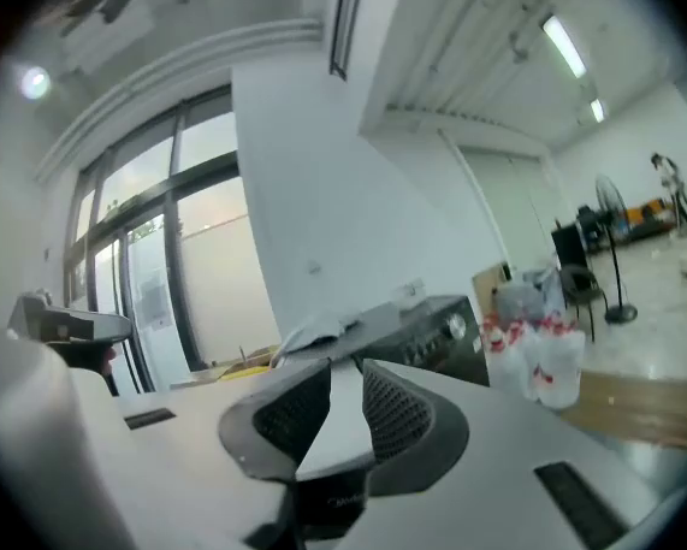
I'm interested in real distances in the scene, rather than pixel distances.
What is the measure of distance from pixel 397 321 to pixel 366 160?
5.235 feet

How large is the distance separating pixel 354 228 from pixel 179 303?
5.792 feet

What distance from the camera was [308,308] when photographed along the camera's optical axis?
4.284ft

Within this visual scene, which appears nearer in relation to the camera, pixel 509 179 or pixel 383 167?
pixel 383 167

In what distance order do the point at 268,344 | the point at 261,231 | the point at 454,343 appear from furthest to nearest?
the point at 268,344, the point at 261,231, the point at 454,343

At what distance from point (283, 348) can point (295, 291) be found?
737mm

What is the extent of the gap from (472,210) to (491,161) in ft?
4.832

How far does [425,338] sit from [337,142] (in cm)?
183.2

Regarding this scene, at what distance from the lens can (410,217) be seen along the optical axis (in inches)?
60.30

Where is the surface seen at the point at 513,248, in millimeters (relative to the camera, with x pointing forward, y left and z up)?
(1875, -2251, 352)

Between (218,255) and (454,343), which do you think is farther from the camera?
(218,255)

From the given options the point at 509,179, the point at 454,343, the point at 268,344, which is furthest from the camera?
the point at 509,179

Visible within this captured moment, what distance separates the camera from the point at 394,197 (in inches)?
60.35

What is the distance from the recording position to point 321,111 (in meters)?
1.566

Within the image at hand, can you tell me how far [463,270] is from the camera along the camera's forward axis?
154.4 centimetres

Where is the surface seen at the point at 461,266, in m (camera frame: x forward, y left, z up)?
(1.546, -1.118, 0.080)

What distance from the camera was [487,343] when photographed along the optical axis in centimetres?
72.7

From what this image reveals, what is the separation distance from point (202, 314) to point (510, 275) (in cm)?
309.0

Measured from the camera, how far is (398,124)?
1643 mm

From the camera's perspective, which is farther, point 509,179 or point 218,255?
point 509,179

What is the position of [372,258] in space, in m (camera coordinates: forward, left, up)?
(1.425, -0.228, 0.134)

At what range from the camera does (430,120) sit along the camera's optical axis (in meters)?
1.705

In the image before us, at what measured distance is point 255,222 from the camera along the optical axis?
1335mm
